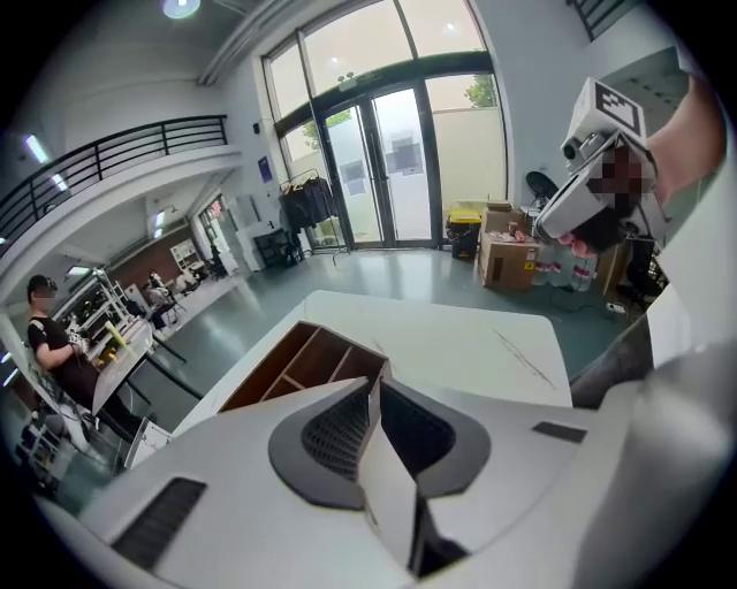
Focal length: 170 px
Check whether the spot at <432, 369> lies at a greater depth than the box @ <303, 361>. yes
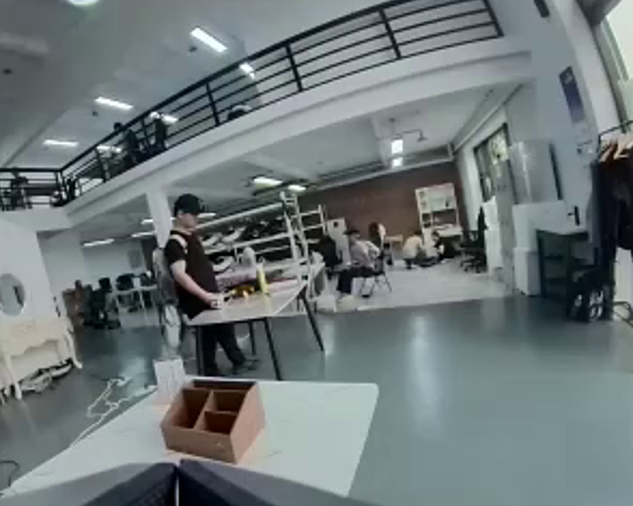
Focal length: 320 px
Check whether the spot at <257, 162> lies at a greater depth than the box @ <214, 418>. yes
